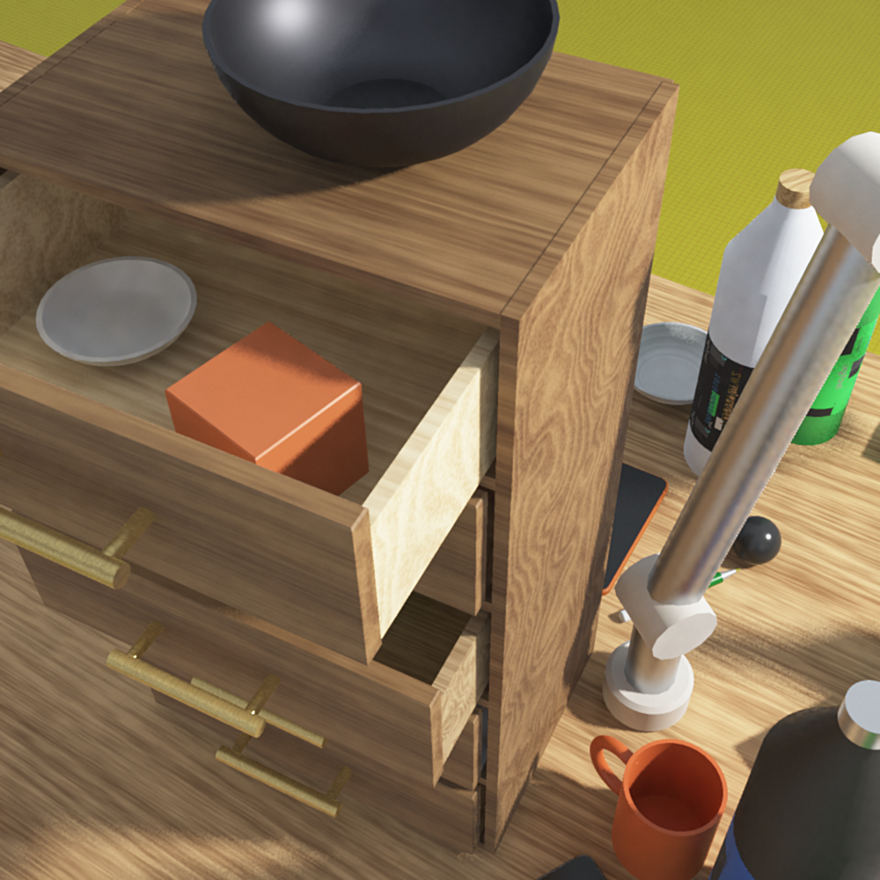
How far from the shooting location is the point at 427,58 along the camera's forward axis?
58.9 cm

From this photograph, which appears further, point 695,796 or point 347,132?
point 695,796

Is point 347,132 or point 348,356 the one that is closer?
point 347,132

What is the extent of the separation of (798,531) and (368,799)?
45.6 cm

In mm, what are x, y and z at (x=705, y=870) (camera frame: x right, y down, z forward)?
(191, 311, 845)

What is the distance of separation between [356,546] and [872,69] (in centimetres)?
295.0

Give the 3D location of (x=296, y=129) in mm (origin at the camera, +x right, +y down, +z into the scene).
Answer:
(-60, -130, 491)

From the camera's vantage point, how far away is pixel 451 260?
19.47 inches

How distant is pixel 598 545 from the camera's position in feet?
2.693

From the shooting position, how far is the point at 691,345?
3.912 ft

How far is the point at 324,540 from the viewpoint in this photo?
426mm

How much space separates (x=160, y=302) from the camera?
62.4cm

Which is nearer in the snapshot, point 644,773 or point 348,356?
point 348,356

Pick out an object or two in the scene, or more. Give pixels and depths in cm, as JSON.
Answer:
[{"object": "mug", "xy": [667, 800], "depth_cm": 87.7}, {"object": "bowl", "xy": [116, 311], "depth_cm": 62.1}]

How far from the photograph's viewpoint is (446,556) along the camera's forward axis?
59.0 cm

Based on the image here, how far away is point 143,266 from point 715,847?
0.579 metres

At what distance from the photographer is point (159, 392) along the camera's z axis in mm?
585

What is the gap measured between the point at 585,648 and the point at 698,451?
247mm
